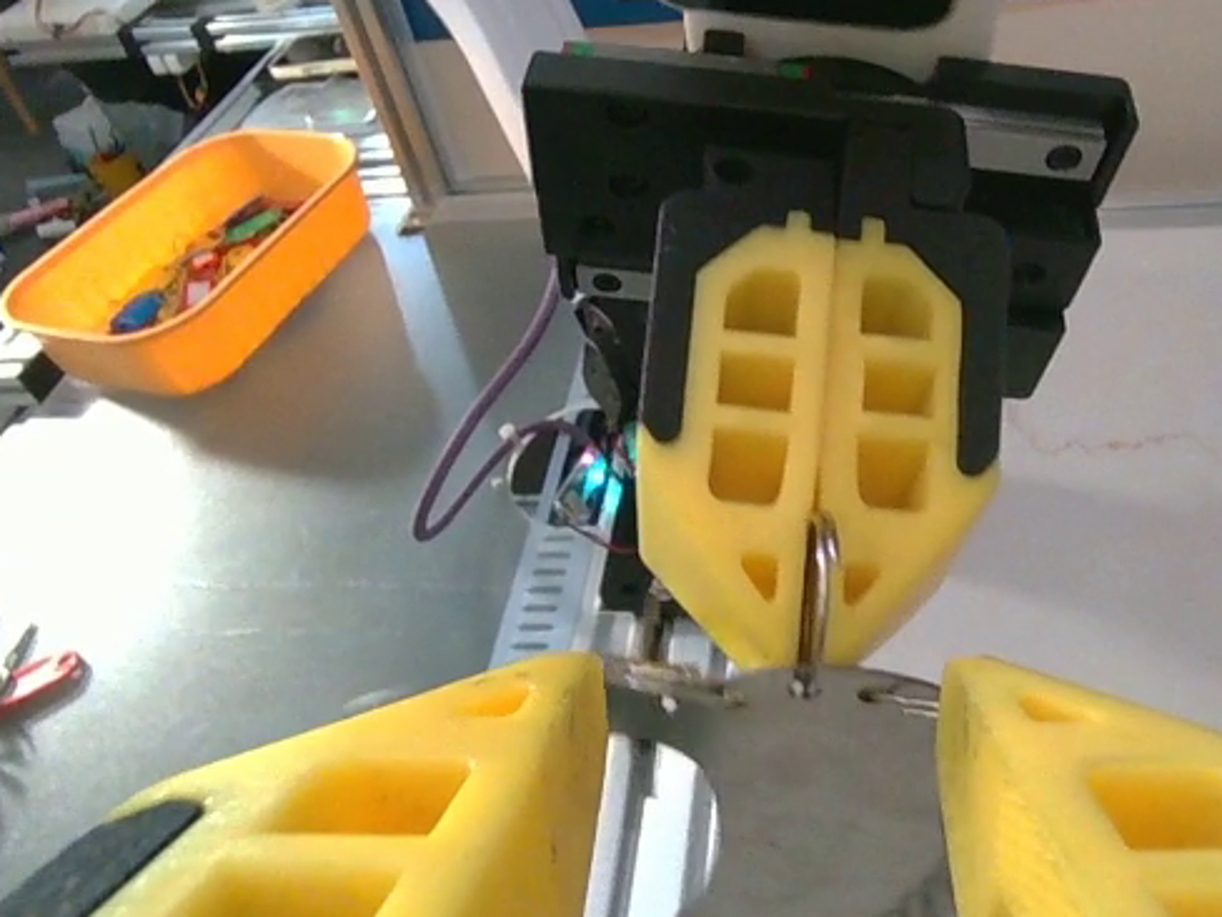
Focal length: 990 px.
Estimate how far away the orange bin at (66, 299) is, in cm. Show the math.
Real size ~ 24.7 cm
Edge pixels: (66, 369), (351, 149)
Size in pixels = sqrt((351 - 66)**2 + (369 - 149)**2) = 360 px
Depth = focal length * real size / size in pixels = 990 * 24.7 / 360 = 67.9 cm
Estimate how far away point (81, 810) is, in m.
0.45
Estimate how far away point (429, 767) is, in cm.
7.1
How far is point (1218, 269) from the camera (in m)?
0.65
